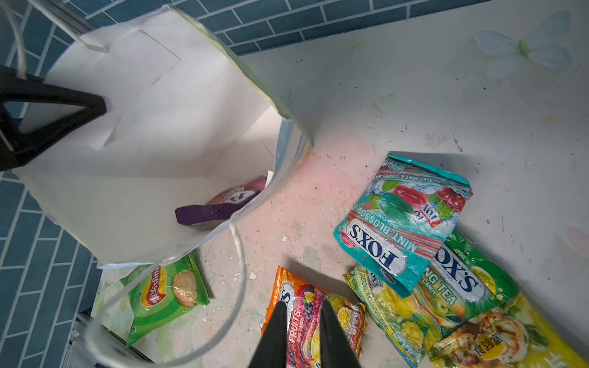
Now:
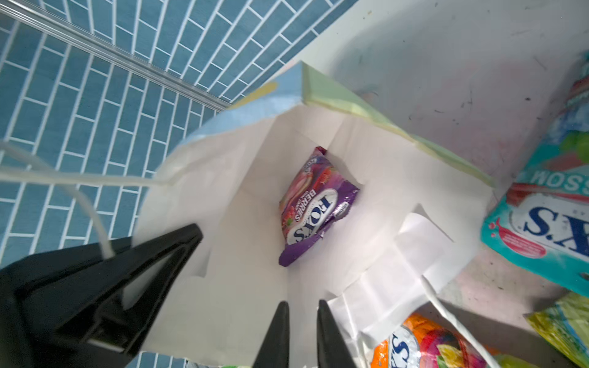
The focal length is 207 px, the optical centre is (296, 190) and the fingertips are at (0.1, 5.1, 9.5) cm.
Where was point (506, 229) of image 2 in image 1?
[344, 233]
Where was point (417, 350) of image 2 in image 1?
[294, 296]
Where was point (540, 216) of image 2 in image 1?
[355, 229]
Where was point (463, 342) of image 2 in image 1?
[316, 289]
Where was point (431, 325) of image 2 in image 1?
[303, 282]
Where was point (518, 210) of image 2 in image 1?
[349, 224]
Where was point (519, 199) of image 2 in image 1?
[351, 219]
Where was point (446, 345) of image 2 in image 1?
[308, 291]
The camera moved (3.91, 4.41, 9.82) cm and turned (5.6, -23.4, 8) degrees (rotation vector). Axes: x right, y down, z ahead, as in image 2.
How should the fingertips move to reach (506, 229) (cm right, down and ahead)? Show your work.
In image 1: (344, 233)
Lens distortion: small
Without the rotation = (344, 233) rotated by (-5.6, 23.4, -8) degrees = (461, 251)
Disparity in x = 461 - 506 = -45 px
Pixels from centre = 461 - 296 = 165 px
Depth = (focal length * move right - pixels from centre * move ahead) / disparity = (207 * 3.91 - 165 * 9.82) / (-45) = (809.37 - 1620.3) / (-45) = -810.93 / (-45) = 18.0 cm
Right of the camera: about 18.3 cm
Down from the camera: about 3.1 cm
Offset = (right, down, depth) - fingertips = (18.3, 3.1, 18.0) - (0.1, 5.1, 9.5) = (18.2, -2.0, 8.5) cm
Between the fingers? no
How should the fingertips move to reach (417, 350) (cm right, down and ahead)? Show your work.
In image 1: (294, 296)
Lens distortion: small, but non-square pixels can throw off triangulation
Depth: about 17.3 cm
Right of the camera: about 10.1 cm
Down from the camera: about 12.5 cm
Offset = (right, down, depth) - fingertips = (10.1, 12.5, 17.3) - (0.1, 5.1, 9.5) = (10.0, 7.4, 7.8) cm
Between the fingers? no
